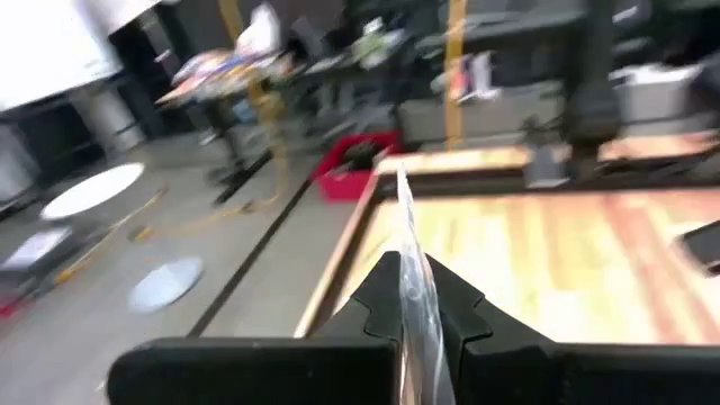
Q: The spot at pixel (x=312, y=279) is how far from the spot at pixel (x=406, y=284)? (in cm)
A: 186.9 centimetres.
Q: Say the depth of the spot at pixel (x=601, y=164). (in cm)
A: 59.0 centimetres.
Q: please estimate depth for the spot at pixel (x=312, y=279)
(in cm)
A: 189.9 centimetres.
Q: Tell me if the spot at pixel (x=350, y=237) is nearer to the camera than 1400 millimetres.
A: Yes.
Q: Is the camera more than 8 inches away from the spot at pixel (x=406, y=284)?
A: No.
